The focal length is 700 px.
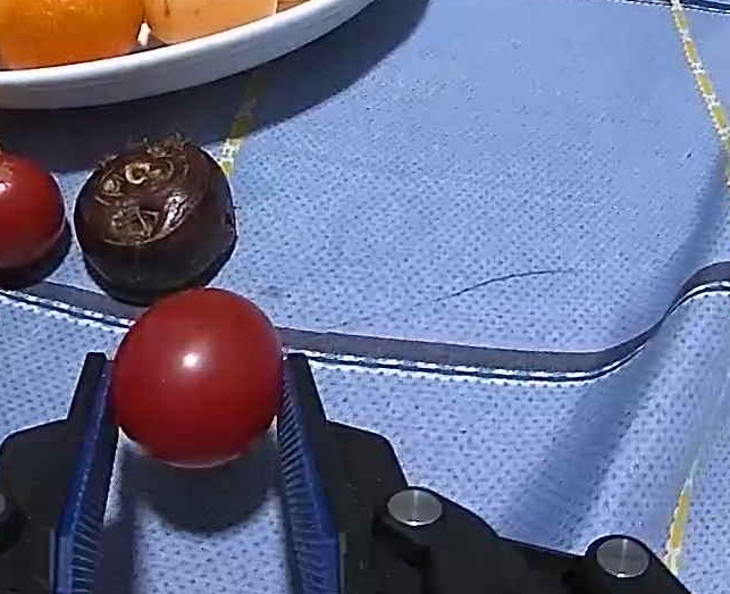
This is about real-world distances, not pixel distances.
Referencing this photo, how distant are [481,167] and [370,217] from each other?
38 mm

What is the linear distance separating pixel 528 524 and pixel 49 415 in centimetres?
11.1

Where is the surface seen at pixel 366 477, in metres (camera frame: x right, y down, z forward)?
(0.001, 0.024, 0.090)

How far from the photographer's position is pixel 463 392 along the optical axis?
0.528ft

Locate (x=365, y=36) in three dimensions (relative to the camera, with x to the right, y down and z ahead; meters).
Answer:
(0.002, -0.089, 0.230)

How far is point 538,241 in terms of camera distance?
185mm

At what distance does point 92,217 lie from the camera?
0.157 m

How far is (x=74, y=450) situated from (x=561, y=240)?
0.139m

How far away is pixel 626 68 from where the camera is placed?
0.738 feet

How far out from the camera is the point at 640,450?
5.20 inches

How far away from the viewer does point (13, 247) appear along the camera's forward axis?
0.501 ft

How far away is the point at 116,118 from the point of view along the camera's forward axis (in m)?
0.204

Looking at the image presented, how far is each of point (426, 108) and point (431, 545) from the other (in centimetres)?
16.0

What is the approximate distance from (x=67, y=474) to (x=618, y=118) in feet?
0.634

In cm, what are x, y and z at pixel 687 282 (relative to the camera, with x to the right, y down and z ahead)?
(7.9, -0.1, 15.6)

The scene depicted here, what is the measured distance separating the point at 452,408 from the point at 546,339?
0.099 ft

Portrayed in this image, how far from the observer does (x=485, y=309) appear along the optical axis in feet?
0.567

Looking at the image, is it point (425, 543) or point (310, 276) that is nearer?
point (425, 543)

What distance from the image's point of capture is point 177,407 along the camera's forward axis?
4.03 inches

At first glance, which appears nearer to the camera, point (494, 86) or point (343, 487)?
point (343, 487)

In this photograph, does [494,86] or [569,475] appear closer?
[569,475]

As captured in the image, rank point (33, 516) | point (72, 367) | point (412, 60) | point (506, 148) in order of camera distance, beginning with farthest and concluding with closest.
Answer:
point (412, 60) > point (506, 148) > point (72, 367) > point (33, 516)

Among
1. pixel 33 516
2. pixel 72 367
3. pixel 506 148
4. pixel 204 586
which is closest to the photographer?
pixel 33 516
